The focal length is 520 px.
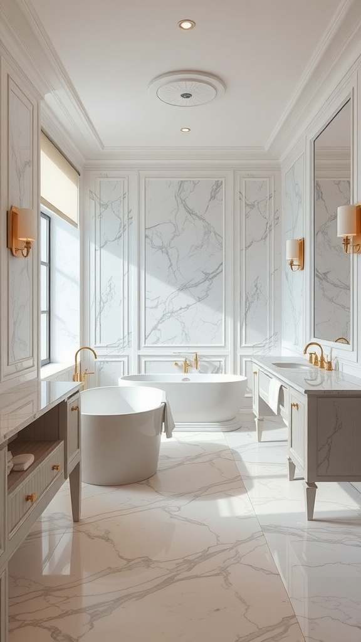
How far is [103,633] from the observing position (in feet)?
5.85

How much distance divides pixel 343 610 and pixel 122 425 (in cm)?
167

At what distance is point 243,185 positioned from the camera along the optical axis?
5.43m

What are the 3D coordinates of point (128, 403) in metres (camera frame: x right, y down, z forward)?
(-0.43, 0.69, 4.34)

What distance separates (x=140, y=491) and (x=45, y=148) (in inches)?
104

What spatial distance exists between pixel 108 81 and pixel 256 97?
3.69 ft

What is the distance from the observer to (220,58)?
3346 millimetres

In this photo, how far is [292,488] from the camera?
3266 mm

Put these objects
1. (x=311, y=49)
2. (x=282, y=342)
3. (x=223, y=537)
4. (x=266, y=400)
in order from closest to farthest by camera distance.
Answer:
(x=223, y=537)
(x=311, y=49)
(x=266, y=400)
(x=282, y=342)

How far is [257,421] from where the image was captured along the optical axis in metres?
4.40

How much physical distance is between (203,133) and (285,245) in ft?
4.50

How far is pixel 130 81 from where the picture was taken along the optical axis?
3.68m

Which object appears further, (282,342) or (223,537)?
(282,342)

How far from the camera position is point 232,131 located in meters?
4.76

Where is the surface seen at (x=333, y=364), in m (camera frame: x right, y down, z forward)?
(1.05, 0.30, 3.58)

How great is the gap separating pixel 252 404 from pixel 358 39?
125 inches

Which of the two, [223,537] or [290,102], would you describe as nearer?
[223,537]

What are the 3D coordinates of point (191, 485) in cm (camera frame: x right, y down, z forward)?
(7, 105, 331)

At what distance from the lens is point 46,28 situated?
298 centimetres

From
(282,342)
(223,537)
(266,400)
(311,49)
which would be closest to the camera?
(223,537)

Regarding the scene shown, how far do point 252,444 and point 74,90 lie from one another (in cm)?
308

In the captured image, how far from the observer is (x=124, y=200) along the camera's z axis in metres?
5.41
